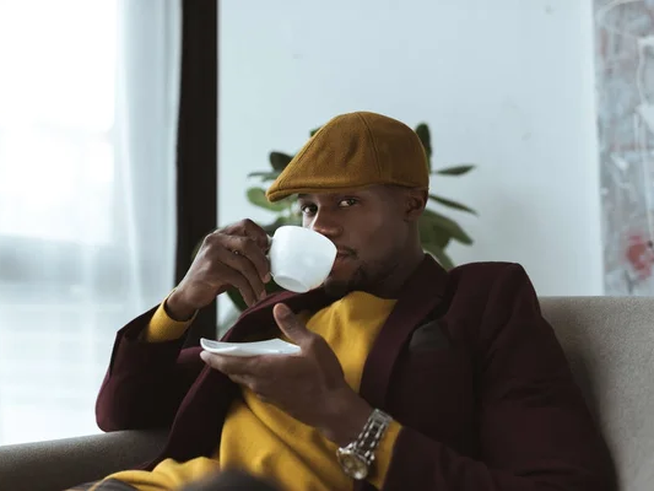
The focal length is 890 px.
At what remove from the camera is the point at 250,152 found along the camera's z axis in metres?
3.15

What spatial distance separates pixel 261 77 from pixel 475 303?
2058 mm

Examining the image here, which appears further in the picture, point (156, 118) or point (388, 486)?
point (156, 118)

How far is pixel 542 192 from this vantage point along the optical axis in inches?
106

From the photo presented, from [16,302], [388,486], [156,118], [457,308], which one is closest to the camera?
[388,486]

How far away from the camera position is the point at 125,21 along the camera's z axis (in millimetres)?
2656

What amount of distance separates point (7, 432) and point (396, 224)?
133 centimetres

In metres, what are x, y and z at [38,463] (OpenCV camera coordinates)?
(-0.42, 0.31, 1.28)

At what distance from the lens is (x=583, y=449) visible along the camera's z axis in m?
1.10

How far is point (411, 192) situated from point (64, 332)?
52.6 inches

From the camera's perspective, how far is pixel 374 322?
1314 mm

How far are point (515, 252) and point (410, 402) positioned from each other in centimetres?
161

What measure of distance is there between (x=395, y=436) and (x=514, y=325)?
0.24 metres

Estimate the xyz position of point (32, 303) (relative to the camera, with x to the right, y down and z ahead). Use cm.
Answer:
(-76, 15, 229)

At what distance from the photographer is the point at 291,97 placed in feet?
10.2

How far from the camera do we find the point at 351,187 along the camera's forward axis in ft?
4.22

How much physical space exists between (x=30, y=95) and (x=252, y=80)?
104 cm

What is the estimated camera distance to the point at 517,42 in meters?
2.74

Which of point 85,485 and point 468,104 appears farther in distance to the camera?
point 468,104

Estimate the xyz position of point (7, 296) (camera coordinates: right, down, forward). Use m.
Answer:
(-0.80, 0.13, 2.22)

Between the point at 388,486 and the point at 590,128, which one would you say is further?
the point at 590,128

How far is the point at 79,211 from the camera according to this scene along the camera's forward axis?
2444 mm

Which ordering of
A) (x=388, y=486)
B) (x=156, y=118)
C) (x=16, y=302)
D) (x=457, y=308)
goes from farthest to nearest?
(x=156, y=118) → (x=16, y=302) → (x=457, y=308) → (x=388, y=486)
